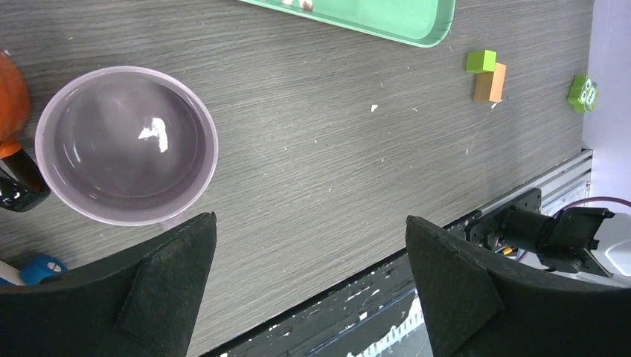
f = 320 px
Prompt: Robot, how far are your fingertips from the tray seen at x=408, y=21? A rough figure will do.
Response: 31cm

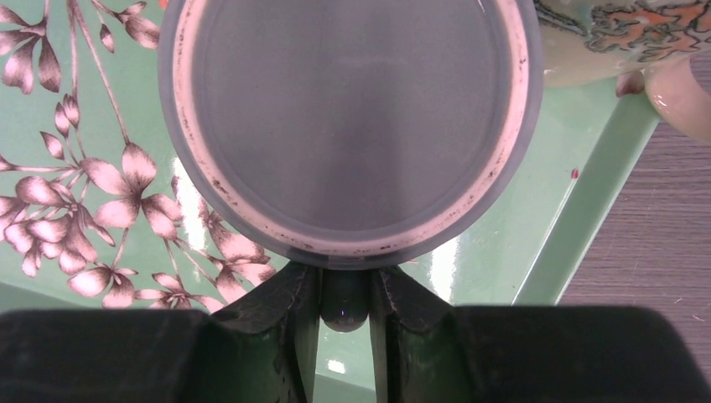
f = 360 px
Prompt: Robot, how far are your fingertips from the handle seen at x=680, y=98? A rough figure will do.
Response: 15cm

